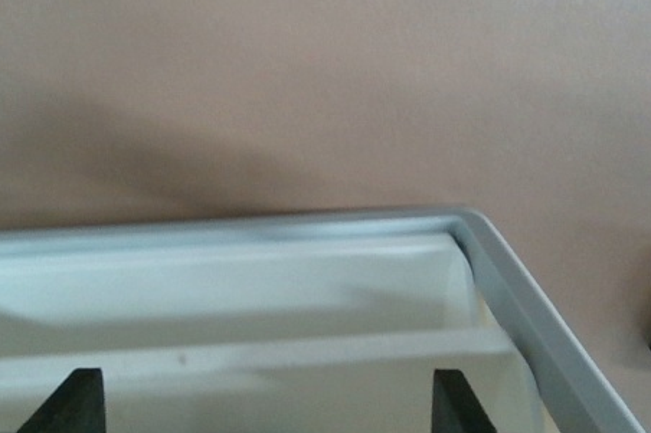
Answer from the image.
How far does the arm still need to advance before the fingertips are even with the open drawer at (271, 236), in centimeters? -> 10.1 cm along the approach axis.
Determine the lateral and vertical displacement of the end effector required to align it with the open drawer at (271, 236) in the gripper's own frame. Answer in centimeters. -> It's 0.5 cm to the left and 3.2 cm up in the gripper's frame.
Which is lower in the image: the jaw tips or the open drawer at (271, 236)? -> The jaw tips are lower in the image.
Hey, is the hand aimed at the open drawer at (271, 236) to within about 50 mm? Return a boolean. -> True
